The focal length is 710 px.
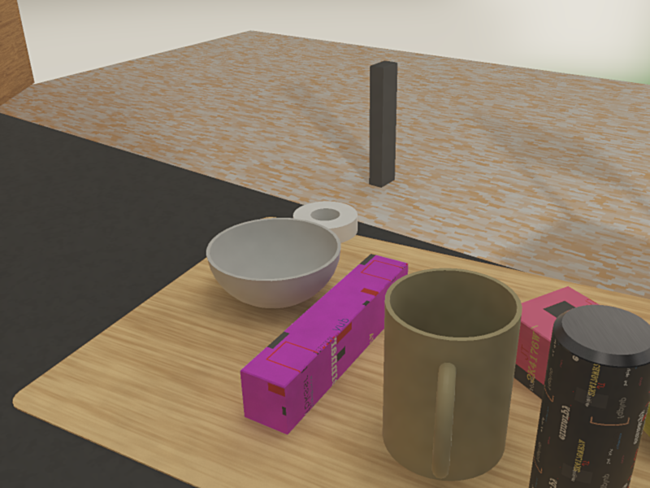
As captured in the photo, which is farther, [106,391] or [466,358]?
[106,391]

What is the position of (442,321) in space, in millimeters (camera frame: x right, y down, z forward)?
(81, 54, 490)

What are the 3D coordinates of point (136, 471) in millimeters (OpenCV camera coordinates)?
(-124, 149, 466)

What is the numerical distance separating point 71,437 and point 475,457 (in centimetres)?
27.7

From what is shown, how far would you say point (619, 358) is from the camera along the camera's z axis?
1.123 ft

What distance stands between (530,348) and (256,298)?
22.7cm

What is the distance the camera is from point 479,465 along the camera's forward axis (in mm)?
449

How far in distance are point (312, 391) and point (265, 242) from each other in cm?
21.8

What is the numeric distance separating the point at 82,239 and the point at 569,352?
56.9cm

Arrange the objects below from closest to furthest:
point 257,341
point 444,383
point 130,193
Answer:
point 444,383, point 257,341, point 130,193

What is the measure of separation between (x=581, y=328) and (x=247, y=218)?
0.499 meters

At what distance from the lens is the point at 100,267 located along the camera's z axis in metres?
0.712

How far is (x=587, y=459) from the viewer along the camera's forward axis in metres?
0.371

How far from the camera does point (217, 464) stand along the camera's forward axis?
46.7 cm

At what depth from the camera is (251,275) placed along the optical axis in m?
0.676

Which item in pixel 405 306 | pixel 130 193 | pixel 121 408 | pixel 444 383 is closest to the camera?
pixel 444 383

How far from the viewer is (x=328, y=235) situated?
663 millimetres

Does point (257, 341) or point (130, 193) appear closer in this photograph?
point (257, 341)

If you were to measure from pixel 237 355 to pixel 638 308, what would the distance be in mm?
350

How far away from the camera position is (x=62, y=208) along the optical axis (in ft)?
2.761

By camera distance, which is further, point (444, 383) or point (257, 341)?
point (257, 341)

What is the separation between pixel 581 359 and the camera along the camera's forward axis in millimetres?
349

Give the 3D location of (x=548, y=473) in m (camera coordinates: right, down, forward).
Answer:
(0.124, 0.127, 0.392)
